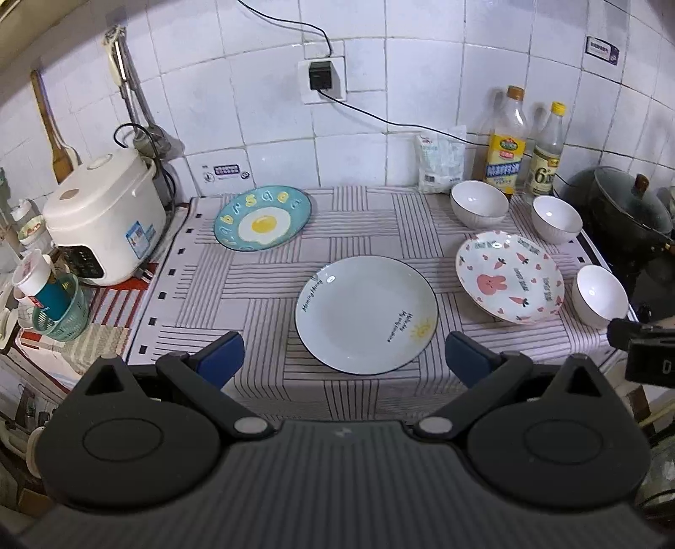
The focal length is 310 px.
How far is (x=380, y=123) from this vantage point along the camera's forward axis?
627 mm

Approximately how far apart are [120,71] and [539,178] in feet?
3.21

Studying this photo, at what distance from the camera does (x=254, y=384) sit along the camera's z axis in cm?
40.6

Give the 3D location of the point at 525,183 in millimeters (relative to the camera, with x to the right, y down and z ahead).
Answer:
(422, -206, 643)

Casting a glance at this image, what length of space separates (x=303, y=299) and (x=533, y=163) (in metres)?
0.58

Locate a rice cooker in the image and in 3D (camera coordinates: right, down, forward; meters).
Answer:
(103, 216), at (-0.454, -0.104, 0.458)

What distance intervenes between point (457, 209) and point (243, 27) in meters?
0.57

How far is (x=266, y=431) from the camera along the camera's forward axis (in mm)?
61

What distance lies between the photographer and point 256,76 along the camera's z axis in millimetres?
546

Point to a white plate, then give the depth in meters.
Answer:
(366, 315), 0.472 meters

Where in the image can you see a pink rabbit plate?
(509,277)

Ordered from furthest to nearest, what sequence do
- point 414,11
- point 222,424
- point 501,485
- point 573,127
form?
point 573,127, point 414,11, point 222,424, point 501,485

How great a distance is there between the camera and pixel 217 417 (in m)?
0.06

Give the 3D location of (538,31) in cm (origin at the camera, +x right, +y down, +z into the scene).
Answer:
(40.1, -50.1, 42.1)

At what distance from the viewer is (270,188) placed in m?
0.70

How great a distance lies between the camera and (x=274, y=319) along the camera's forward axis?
1.558 feet

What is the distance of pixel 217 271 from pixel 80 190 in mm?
381

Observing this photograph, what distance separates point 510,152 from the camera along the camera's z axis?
1.840ft

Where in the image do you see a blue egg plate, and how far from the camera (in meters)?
(263, 218), 0.653 meters

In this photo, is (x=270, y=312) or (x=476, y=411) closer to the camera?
(x=476, y=411)

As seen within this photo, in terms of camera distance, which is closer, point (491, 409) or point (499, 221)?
point (491, 409)
